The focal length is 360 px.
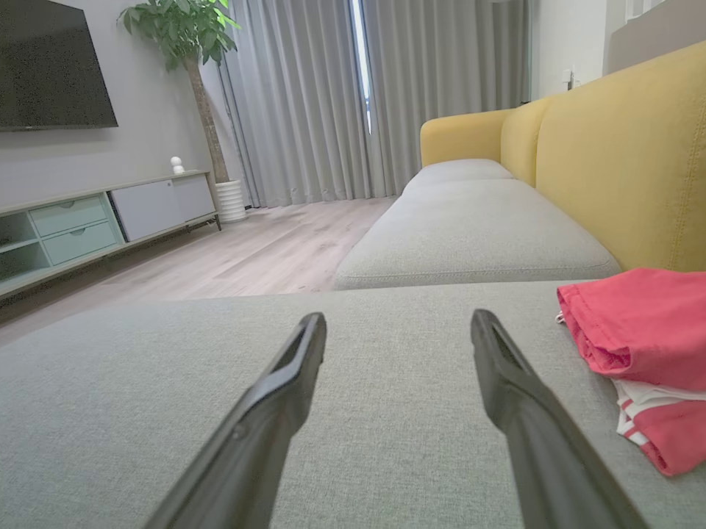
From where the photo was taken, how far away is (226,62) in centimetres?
380.2

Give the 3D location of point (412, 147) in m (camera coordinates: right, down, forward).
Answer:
(0.582, -1.136, 3.571)

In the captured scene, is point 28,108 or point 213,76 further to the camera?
point 213,76

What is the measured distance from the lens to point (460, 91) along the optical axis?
3.302 m

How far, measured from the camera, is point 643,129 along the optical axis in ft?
1.849

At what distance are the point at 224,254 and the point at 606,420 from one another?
239.5 cm

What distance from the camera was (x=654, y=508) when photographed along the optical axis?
159 mm

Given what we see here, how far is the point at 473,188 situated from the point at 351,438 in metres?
1.168

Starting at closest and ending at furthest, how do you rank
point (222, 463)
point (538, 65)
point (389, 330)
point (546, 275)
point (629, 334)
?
point (222, 463), point (629, 334), point (389, 330), point (546, 275), point (538, 65)

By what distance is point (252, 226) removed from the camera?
316.1 centimetres

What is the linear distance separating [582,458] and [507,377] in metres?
0.023

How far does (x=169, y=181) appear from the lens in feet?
8.814

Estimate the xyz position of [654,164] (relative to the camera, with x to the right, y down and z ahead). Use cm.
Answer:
(47.7, -16.0, 52.8)

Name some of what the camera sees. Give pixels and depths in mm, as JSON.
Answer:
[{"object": "wall TV", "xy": [11, 65], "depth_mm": 2040}, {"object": "TV console", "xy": [68, 220], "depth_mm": 2025}, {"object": "potted plant", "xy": [180, 29], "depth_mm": 2951}]

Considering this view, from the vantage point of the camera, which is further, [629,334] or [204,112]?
[204,112]

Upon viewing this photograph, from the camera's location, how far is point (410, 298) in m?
0.444

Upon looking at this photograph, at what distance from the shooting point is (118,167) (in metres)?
2.706

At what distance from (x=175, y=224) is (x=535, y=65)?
117.37 inches
